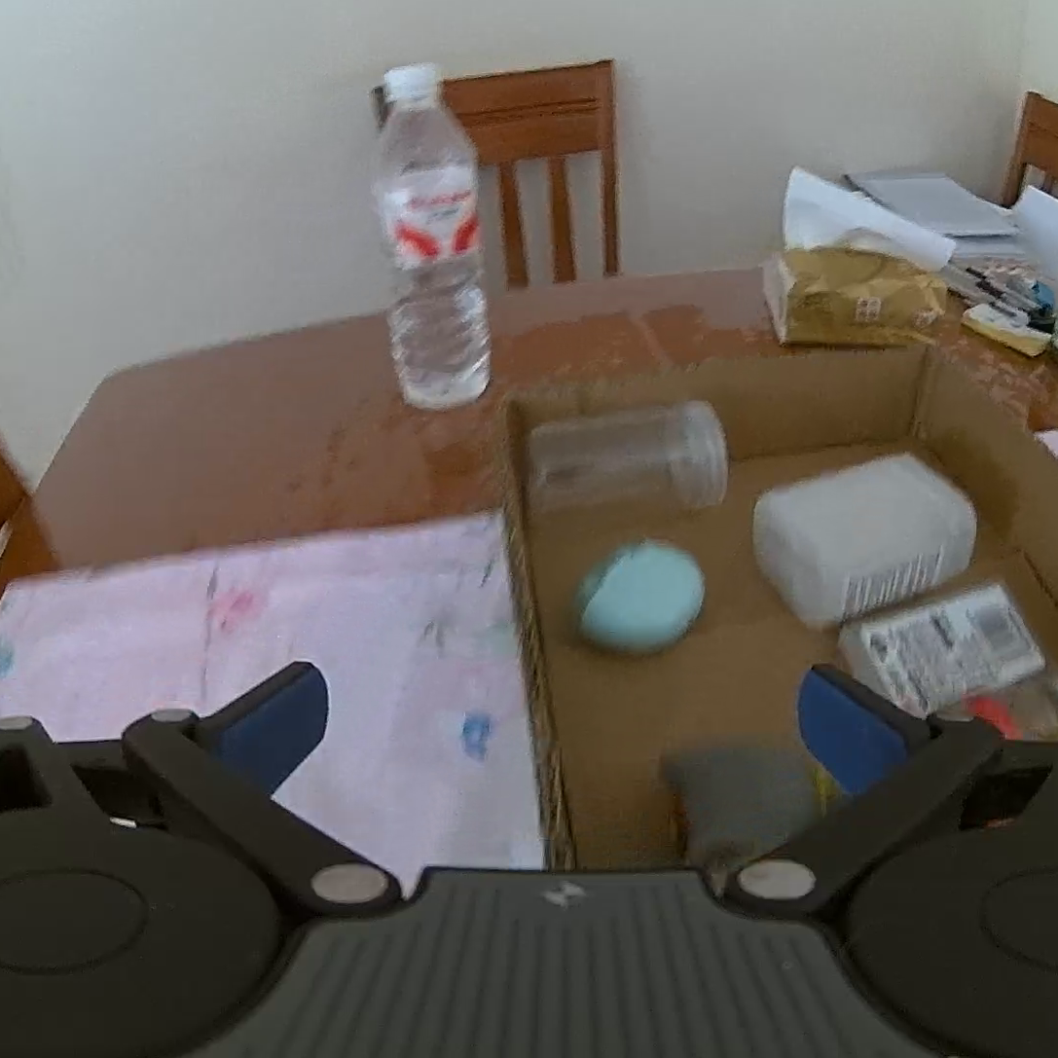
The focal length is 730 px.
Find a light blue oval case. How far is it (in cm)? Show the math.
Position in the image: (639, 597)
Endpoints: (579, 585), (701, 610)
Span in the image = √((701 − 579)² + (610 − 585)²) = 125 px
Physical span ≈ 5.1 cm
Distance = focal length × physical span / span in the image = 730 × 5.1 / 125 = 29.8 cm
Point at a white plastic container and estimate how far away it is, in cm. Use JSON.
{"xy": [863, 538], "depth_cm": 27.8}
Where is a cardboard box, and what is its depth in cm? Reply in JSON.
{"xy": [961, 409], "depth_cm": 35.3}
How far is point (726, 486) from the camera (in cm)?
34.1
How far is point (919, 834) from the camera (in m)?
0.07
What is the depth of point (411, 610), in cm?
33.6
